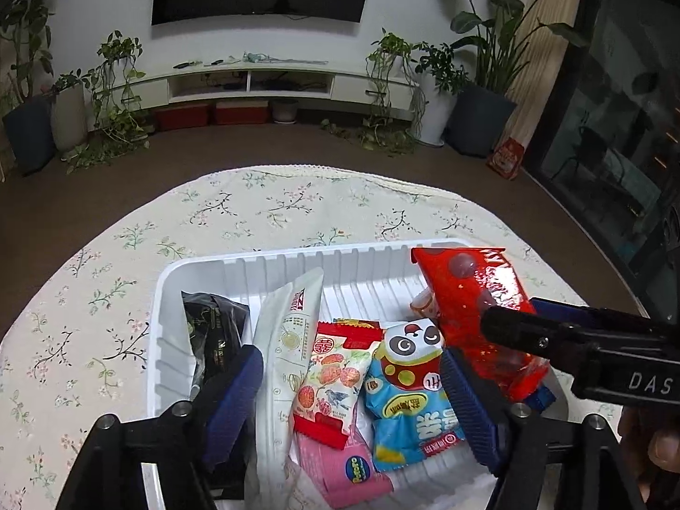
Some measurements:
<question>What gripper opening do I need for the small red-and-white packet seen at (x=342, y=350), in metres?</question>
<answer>About 0.031 m</answer>
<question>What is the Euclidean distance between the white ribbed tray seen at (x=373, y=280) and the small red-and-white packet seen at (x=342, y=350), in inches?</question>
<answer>About 3.8 in</answer>
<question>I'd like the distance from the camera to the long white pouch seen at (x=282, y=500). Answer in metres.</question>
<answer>About 0.105 m</answer>
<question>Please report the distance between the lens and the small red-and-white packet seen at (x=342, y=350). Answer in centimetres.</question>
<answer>About 16.3 cm</answer>
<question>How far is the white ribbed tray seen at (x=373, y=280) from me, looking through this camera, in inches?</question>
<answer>About 9.8 in</answer>
